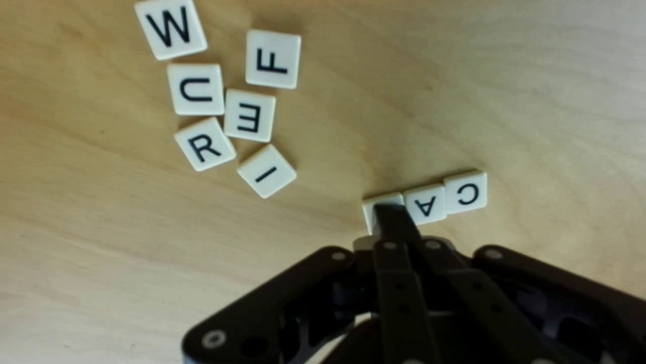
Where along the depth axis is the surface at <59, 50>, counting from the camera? 13.1 cm
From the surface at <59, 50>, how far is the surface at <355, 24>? 10.5 cm
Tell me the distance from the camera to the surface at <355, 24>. 13.2 cm
